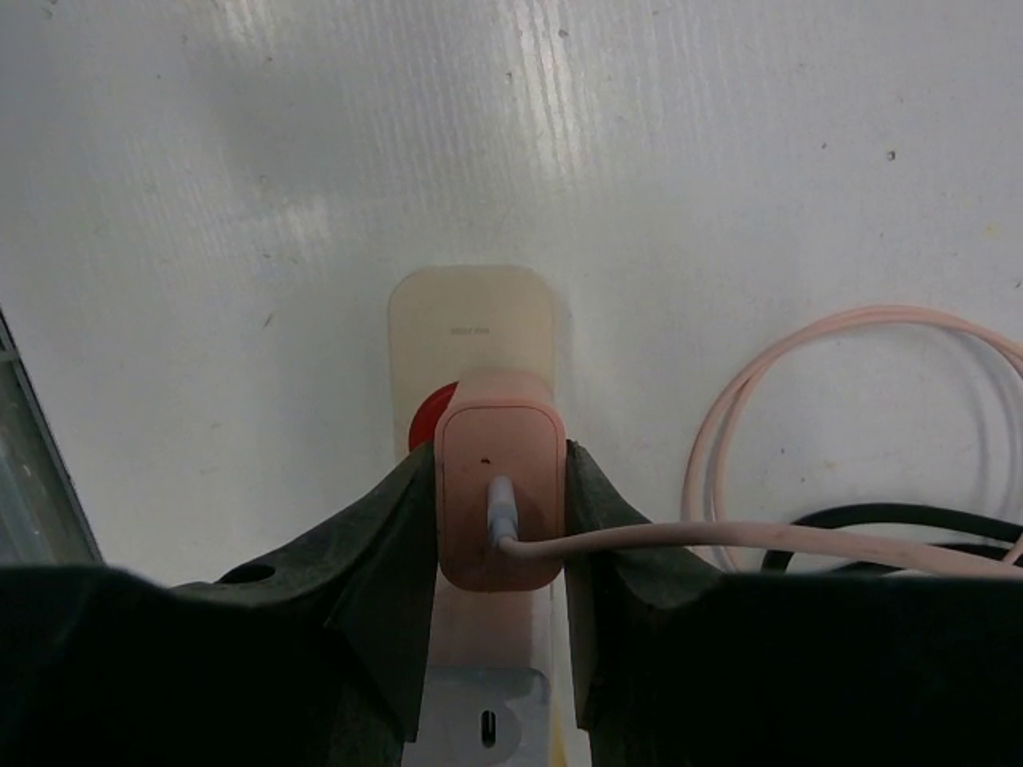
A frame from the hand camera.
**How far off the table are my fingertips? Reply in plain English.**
The fingertips are 5.3 centimeters off the table.

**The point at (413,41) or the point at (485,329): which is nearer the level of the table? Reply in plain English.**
Of the point at (413,41) and the point at (485,329), the point at (413,41) is lower.

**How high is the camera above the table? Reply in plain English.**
The lens's height over the table is 19.4 centimeters.

